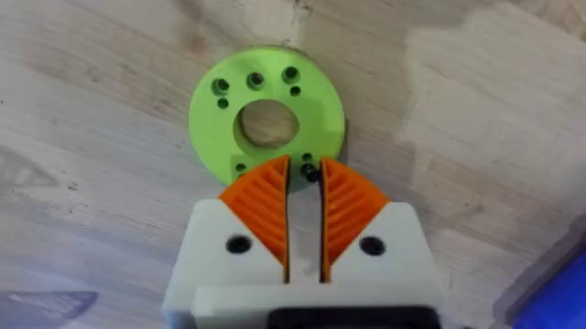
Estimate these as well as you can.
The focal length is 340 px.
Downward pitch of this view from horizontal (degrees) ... 65
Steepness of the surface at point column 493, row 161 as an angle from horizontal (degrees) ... 0
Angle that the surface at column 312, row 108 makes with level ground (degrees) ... 3
